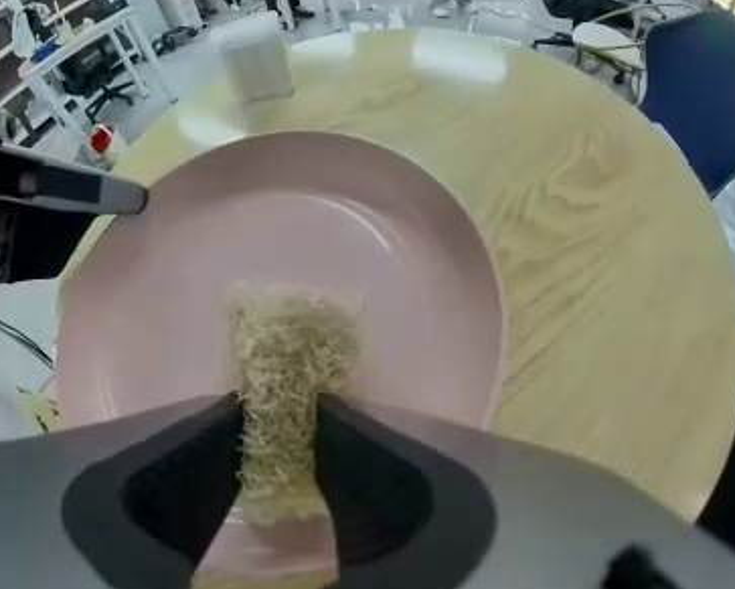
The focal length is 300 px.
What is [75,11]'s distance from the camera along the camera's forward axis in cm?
138.5

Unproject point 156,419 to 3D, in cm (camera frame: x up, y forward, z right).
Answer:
(-4.0, 7.4, -5.9)

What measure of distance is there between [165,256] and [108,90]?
10.138ft

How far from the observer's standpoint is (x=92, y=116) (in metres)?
1.634

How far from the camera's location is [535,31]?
77.10 inches

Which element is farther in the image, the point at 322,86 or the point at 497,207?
the point at 322,86

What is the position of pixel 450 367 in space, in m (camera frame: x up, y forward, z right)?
(-0.034, 0.147, 0.039)

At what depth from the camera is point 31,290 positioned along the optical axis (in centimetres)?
107.9

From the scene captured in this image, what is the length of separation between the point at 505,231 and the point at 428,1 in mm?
3768

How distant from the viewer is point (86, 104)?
6.017ft

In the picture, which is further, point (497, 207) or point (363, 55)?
point (363, 55)

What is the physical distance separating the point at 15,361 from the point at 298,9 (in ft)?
12.306

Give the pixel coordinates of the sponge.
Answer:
(288, 357)

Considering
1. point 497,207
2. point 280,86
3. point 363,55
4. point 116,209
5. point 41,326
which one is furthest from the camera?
point 41,326

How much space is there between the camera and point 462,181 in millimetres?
214

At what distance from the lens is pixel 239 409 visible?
94 millimetres

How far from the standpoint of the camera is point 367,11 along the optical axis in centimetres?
234.5

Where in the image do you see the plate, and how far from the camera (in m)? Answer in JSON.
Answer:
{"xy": [405, 247], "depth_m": 0.185}

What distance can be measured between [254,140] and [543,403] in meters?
0.243
